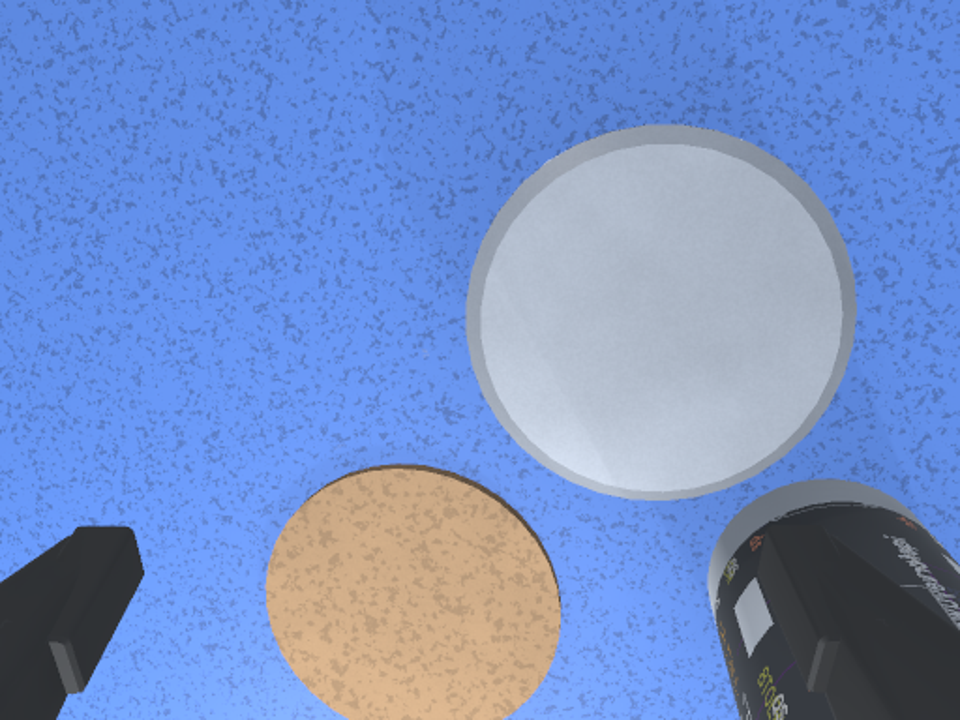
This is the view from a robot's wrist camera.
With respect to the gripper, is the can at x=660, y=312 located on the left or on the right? Right
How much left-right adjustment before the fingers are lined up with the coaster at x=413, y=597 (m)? 0.015 meters left
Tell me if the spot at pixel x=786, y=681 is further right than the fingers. Yes
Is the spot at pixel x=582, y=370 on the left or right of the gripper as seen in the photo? Right
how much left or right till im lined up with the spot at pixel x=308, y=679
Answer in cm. 4.8 centimeters left
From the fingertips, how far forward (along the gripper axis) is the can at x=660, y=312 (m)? 0.074 meters
